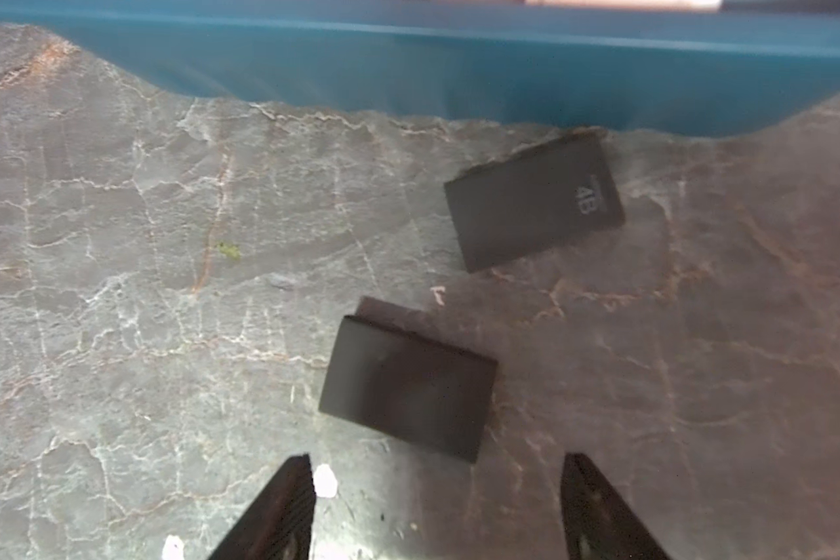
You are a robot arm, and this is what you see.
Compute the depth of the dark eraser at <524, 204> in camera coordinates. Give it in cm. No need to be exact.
About 12 cm from the camera.
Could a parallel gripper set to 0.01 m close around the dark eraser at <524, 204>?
no
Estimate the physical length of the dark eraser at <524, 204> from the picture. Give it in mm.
Estimated 44 mm.
